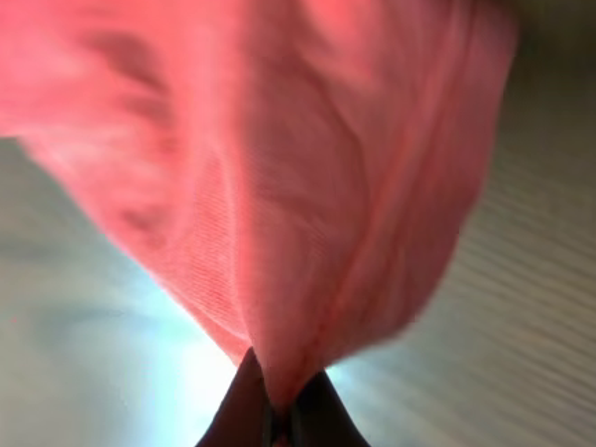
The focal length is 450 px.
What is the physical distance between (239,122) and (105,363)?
0.146 m

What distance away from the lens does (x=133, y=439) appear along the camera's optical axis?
0.755ft

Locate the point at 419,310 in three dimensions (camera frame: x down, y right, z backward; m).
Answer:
(0.033, 0.047, -0.175)

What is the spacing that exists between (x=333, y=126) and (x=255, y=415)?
104 mm

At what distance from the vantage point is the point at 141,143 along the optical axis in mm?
177

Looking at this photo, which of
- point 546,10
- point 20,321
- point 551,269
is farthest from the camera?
point 20,321

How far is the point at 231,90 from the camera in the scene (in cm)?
15.4

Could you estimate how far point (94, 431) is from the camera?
235mm

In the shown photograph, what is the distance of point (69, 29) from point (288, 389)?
0.565 ft

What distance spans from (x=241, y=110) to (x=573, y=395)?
162 mm

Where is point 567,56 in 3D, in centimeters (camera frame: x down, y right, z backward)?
(-5.3, 8.6, -14.5)

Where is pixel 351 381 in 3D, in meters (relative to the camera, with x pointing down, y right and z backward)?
(0.067, 0.023, -0.193)

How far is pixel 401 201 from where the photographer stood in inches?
5.75

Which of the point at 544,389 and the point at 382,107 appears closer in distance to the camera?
the point at 382,107

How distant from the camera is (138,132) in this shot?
176 mm

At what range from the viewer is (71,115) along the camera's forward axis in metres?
0.183

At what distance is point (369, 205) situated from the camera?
0.144m

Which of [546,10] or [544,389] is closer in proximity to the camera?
[546,10]

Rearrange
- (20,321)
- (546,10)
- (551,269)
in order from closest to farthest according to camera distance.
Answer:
(546,10), (551,269), (20,321)

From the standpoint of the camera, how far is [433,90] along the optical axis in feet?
0.466

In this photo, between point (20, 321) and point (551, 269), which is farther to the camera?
point (20, 321)

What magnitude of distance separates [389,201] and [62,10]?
0.150 metres

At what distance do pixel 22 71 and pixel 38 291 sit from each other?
10.6 cm
